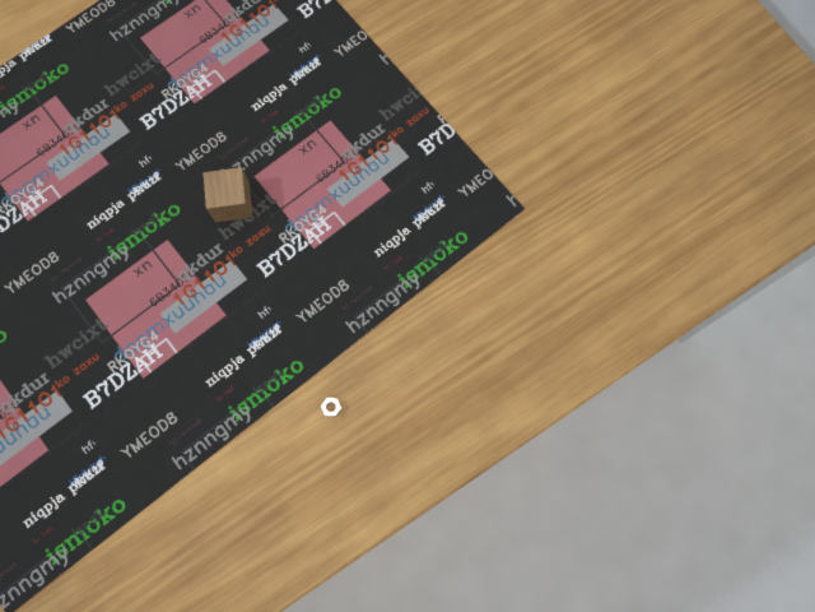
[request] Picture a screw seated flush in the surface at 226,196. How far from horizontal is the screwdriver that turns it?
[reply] 90°
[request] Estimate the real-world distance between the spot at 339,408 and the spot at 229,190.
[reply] 18.8 centimetres
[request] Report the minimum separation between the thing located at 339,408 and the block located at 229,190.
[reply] 16.0 centimetres
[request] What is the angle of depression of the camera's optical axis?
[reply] 76°
